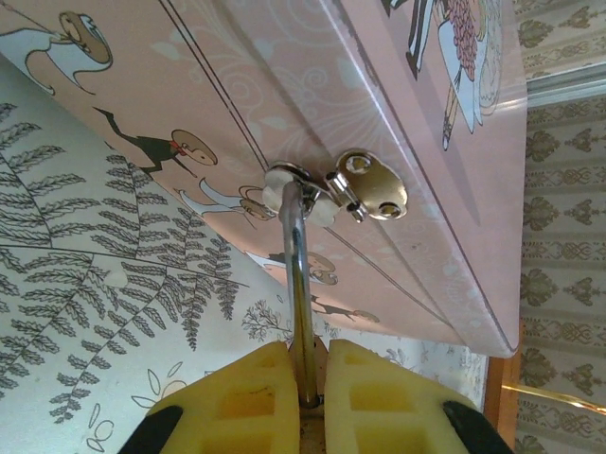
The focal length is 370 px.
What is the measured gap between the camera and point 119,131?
9.7cm

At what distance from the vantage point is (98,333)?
0.11m

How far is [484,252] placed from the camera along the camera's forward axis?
11.6 centimetres

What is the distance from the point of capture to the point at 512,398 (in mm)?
516

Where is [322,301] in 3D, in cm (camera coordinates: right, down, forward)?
(0.7, 3.3, 16.4)

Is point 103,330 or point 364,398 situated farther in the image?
point 103,330

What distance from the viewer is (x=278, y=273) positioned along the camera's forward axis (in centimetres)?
15.4

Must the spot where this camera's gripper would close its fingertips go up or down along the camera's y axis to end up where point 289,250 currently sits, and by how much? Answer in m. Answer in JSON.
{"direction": "up", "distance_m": 0.030}

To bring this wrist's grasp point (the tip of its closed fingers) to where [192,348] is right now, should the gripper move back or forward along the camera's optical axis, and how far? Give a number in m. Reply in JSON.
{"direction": "forward", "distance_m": 0.046}

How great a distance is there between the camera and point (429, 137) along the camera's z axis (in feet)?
0.27

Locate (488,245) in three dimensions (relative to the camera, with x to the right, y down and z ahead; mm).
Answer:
(60, 6, 121)

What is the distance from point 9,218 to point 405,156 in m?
0.10

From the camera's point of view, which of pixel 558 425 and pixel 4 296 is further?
pixel 558 425

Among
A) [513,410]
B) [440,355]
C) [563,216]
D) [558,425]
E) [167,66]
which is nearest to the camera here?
[167,66]

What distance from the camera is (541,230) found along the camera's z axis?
684 millimetres

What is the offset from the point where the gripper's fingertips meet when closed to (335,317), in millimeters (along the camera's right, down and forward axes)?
(13, 10, 88)

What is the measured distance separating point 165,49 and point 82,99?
0.123 feet

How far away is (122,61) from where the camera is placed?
0.07m

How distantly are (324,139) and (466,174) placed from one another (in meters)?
0.05

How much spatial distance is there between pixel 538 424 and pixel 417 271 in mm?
677

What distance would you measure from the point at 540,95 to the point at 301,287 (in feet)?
2.80

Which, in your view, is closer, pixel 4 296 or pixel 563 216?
pixel 4 296

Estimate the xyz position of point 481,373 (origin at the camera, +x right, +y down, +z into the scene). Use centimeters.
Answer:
(21.9, 18.2, 45.6)

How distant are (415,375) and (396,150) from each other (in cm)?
4.4

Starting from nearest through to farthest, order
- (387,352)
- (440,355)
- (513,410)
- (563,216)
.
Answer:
(387,352) < (440,355) < (513,410) < (563,216)

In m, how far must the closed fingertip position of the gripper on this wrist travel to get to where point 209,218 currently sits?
0.06

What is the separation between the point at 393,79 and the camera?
0.07 m
